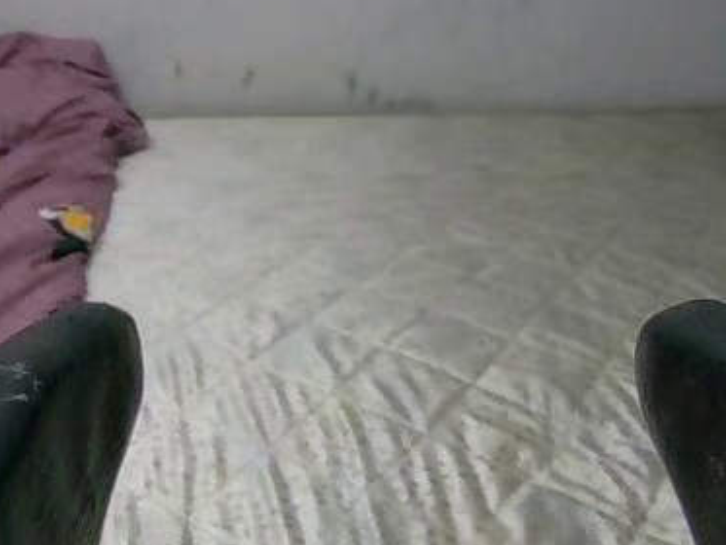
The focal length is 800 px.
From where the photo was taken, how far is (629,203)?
113.7 cm

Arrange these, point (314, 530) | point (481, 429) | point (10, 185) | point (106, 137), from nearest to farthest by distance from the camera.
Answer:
1. point (314, 530)
2. point (481, 429)
3. point (10, 185)
4. point (106, 137)

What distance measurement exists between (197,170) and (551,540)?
76.0cm

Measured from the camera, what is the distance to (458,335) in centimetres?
81.6

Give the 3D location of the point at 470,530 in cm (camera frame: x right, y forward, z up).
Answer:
(8.0, 58.9, -19.3)

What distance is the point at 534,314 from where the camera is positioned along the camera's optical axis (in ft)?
2.819

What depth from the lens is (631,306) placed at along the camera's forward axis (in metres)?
0.885

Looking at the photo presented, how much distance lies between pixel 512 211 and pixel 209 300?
45.7 cm

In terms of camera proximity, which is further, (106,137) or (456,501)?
(106,137)

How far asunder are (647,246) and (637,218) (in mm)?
82

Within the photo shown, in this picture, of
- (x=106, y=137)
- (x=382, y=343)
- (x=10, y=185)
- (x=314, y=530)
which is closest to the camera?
(x=314, y=530)

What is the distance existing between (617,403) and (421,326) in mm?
208

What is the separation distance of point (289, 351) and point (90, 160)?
46.8cm

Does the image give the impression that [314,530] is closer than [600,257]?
Yes

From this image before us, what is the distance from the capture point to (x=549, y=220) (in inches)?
41.95

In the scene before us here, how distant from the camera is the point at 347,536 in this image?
1.896ft

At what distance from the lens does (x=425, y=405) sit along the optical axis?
0.712 m

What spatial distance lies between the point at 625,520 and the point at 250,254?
51.7cm

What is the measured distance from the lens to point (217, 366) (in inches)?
29.32

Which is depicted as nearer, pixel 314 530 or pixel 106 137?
pixel 314 530

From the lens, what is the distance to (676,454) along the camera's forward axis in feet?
0.311

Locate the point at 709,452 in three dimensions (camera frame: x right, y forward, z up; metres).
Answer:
(0.038, 0.087, -0.020)

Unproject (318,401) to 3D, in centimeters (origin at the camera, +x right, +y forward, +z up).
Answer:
(-4.0, 70.8, -11.6)
